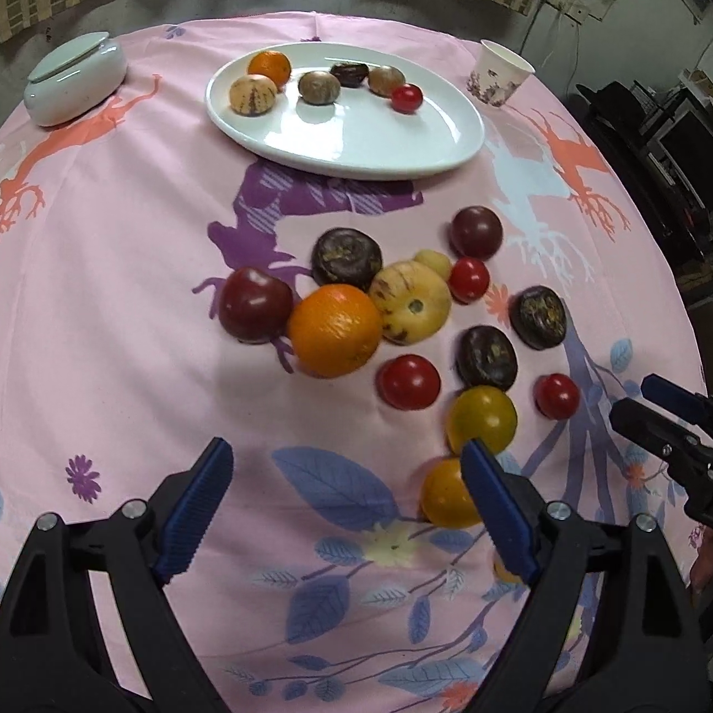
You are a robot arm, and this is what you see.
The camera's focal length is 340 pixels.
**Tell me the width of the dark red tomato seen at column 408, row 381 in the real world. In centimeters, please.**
3.5 cm

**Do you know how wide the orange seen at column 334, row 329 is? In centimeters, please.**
4.5 cm

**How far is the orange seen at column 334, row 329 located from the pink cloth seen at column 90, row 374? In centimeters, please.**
14.9 cm

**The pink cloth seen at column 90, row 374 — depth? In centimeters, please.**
16.0 cm

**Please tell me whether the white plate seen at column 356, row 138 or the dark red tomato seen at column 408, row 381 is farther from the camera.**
the white plate

